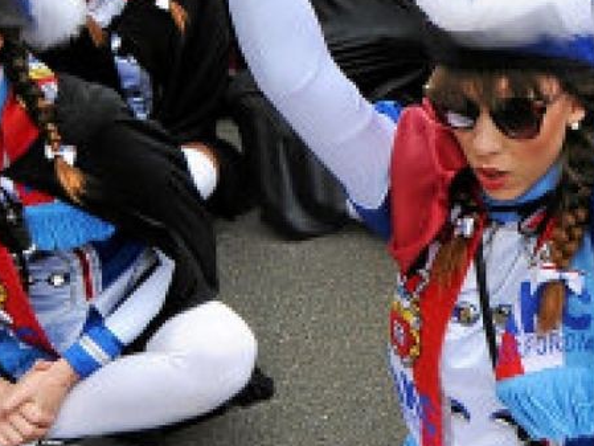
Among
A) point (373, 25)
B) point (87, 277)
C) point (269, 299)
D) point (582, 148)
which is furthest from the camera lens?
point (373, 25)

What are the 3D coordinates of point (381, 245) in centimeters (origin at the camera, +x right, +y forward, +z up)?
(27, 450, -7)

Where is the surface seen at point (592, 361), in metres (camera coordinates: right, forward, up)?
(0.44, 2.09, -0.21)

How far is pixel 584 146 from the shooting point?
2.08 m

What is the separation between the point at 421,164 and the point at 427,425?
43 cm

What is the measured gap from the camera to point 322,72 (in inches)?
84.9

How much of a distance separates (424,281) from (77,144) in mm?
1153

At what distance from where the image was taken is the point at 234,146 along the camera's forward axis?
5.17 metres

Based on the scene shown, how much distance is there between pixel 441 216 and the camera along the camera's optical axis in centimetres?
217

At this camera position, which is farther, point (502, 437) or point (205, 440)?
point (205, 440)

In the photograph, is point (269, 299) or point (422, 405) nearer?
point (422, 405)

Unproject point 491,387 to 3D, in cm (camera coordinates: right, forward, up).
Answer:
(30, 218, -25)

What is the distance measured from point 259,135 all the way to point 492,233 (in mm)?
2644

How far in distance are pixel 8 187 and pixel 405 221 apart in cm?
118

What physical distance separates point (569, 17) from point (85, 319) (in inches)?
67.7

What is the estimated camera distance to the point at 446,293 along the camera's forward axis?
86.0 inches

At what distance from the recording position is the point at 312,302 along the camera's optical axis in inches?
164

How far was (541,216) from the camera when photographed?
2123 mm

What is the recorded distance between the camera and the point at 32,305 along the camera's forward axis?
3.27m

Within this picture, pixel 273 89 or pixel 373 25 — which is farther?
pixel 373 25

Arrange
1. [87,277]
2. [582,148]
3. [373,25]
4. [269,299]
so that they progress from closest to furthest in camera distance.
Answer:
[582,148]
[87,277]
[269,299]
[373,25]

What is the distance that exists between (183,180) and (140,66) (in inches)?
46.7

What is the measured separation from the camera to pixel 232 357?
3297 mm
